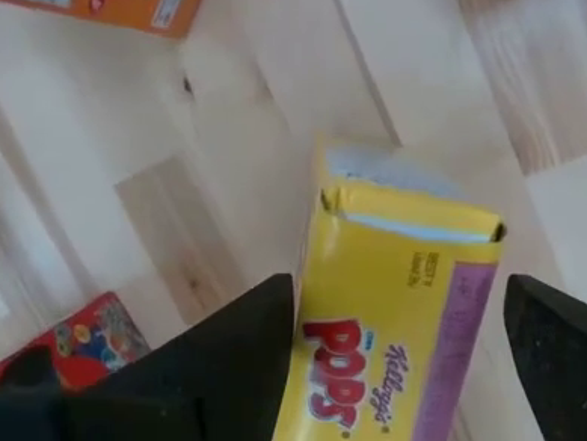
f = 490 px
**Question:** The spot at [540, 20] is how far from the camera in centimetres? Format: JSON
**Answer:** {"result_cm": 18.1}

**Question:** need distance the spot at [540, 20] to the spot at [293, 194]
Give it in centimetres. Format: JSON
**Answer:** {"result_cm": 12.6}

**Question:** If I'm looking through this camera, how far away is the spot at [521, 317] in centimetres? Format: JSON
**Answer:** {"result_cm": 9.2}

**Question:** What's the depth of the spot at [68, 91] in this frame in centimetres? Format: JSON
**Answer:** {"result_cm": 23.4}

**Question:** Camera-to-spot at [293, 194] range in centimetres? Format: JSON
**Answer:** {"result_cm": 22.2}

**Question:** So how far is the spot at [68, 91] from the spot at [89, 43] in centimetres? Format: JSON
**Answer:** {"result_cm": 2.5}

